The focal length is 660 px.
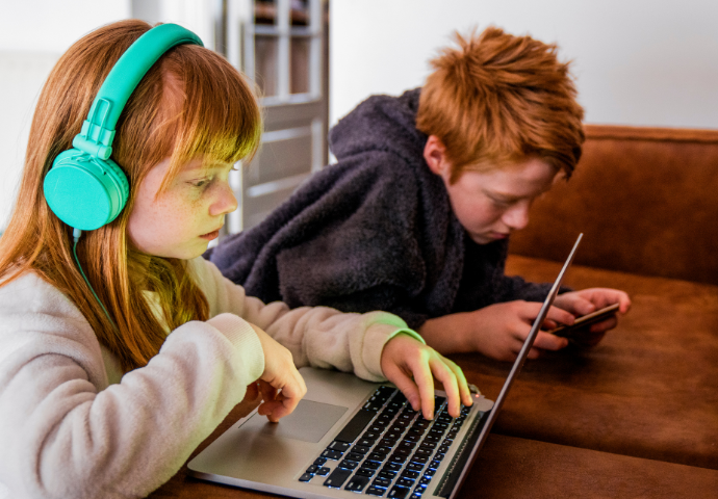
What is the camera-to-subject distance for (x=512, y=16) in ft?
6.08

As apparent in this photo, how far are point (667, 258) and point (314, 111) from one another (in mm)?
2409

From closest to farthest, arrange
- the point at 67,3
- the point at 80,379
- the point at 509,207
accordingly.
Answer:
the point at 80,379 → the point at 509,207 → the point at 67,3

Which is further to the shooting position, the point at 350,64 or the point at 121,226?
the point at 350,64

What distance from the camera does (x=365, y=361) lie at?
766mm

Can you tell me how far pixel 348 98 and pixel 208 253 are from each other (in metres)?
0.97

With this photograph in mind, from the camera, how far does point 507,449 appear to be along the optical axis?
0.66 metres

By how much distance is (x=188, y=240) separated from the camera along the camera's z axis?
0.67 m

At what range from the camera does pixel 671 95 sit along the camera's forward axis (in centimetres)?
175

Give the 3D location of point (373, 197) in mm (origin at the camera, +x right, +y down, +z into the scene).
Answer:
(23, -85, 1058)

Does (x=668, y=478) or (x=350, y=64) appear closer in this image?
(x=668, y=478)

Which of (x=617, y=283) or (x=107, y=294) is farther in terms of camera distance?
(x=617, y=283)

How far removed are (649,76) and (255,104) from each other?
1421mm

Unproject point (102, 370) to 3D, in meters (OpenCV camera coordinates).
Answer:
(-0.23, 0.11, 0.59)

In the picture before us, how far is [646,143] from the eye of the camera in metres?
1.54

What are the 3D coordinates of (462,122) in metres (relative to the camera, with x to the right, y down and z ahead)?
(0.17, -0.21, 1.09)

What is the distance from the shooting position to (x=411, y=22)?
1961 millimetres

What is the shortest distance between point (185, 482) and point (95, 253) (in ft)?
0.77

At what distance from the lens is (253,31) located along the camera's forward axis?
9.86 ft

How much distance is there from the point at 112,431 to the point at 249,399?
232mm

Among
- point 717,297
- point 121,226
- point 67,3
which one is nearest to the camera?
point 121,226

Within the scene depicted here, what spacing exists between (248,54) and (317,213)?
212 cm

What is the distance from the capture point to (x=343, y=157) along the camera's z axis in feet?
3.88
